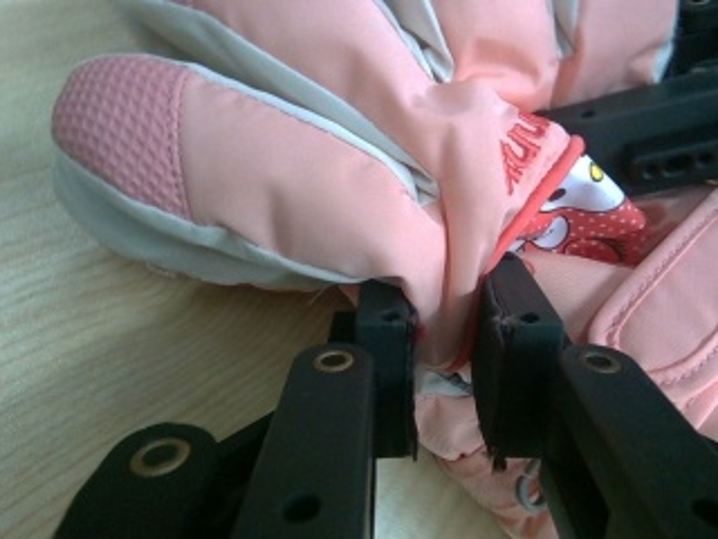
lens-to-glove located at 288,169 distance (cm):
7.6
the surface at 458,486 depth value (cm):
13.2
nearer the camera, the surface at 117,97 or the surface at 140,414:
surface at 117,97
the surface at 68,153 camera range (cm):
7.4
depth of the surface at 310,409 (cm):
6.1
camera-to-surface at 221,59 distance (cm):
8.0
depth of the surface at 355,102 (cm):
8.2
